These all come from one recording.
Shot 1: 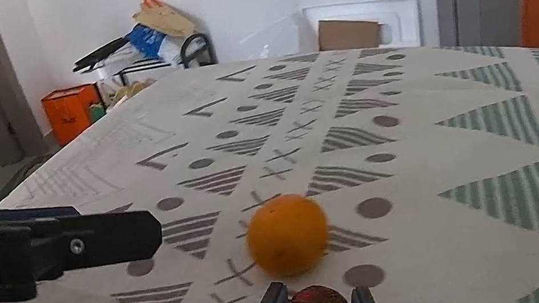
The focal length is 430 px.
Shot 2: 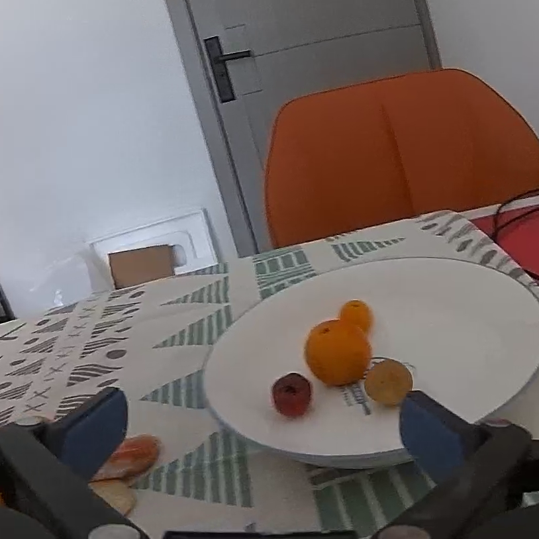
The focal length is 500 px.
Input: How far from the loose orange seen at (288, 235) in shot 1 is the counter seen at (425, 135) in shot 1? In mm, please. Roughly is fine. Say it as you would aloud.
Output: One hundred thirty-three millimetres.
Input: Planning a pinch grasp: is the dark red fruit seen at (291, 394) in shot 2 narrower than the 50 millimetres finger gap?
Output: Yes.
